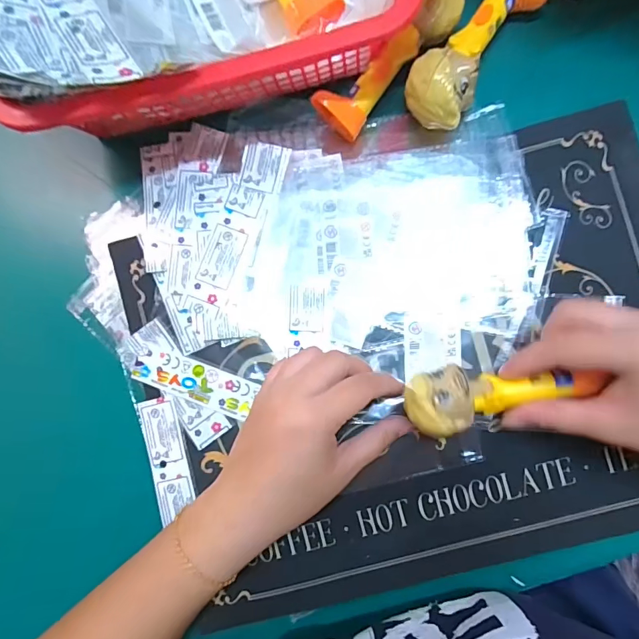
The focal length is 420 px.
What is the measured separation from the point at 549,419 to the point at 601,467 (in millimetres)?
72

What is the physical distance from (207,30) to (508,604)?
1.343 feet

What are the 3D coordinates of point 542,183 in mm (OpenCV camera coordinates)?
(161, -96, 299)

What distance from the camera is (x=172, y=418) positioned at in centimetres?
31.8

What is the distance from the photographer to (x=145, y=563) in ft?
0.850

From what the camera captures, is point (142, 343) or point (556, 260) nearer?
point (556, 260)

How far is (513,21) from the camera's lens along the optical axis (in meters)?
0.327

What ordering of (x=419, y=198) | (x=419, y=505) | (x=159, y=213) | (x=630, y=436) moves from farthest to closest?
(x=159, y=213) → (x=419, y=198) → (x=419, y=505) → (x=630, y=436)

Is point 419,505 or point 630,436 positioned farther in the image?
point 419,505

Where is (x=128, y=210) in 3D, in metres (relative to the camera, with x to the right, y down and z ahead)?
(-0.144, -0.080, 0.351)

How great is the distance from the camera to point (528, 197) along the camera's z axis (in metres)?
0.297

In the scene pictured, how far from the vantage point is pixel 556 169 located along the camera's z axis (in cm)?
30.0

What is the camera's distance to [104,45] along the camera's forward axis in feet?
0.914

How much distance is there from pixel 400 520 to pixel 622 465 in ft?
0.518

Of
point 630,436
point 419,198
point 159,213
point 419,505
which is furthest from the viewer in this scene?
point 159,213

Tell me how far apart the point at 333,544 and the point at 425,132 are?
30.7 centimetres

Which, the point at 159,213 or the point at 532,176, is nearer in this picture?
the point at 532,176

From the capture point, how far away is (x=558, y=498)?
262 mm

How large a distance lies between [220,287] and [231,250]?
28mm

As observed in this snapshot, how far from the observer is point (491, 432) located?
276 mm

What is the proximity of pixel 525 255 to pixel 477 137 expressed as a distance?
0.306 ft

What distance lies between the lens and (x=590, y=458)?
0.263 metres

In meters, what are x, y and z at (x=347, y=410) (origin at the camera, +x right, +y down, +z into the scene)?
(0.018, 0.057, 0.251)
